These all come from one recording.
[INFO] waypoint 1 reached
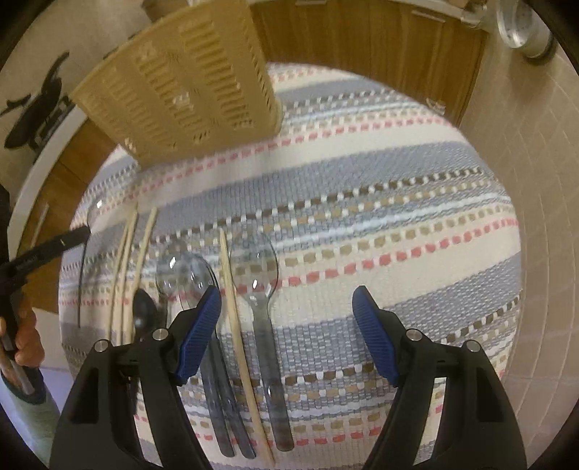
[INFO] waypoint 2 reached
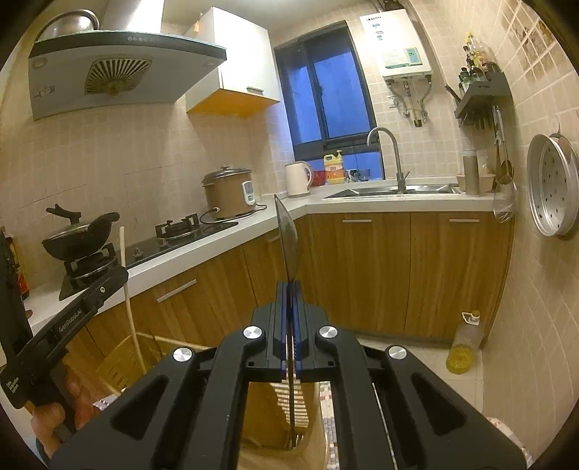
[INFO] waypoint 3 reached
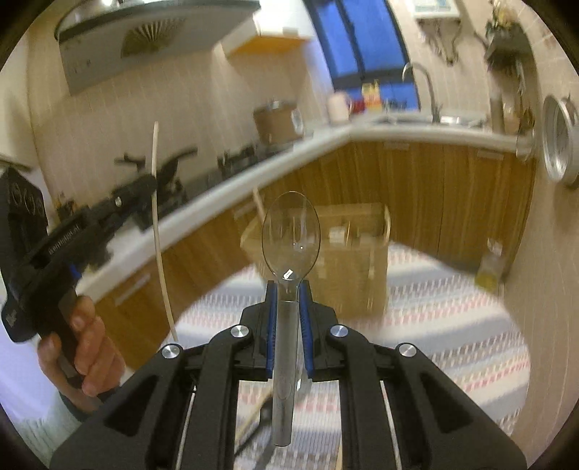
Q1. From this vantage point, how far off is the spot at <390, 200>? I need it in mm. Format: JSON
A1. {"result_mm": 1198}

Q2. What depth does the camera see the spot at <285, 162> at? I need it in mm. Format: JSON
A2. {"result_mm": 829}

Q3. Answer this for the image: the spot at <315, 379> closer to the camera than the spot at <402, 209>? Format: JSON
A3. {"result": true}

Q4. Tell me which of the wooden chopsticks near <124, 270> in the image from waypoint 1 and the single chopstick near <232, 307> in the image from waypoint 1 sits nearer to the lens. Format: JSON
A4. {"result": "single chopstick"}

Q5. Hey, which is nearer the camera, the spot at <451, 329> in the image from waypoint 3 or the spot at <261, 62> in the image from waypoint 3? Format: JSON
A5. {"result": "spot at <451, 329> in the image from waypoint 3"}

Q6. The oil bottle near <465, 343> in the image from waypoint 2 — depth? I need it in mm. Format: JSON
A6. {"result_mm": 705}

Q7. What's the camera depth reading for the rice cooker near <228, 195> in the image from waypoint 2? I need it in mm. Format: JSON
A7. {"result_mm": 1061}

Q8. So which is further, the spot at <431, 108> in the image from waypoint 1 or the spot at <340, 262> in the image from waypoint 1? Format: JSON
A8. {"result": "spot at <431, 108> in the image from waypoint 1"}

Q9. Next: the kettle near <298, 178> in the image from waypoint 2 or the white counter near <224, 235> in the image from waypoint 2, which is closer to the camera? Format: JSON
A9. {"result": "white counter"}

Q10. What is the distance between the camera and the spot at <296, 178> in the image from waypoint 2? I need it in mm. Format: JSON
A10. {"result_mm": 1495}

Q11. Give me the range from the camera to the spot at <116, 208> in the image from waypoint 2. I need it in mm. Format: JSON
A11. {"result_mm": 837}

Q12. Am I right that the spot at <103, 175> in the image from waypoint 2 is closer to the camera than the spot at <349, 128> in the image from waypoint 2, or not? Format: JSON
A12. {"result": true}

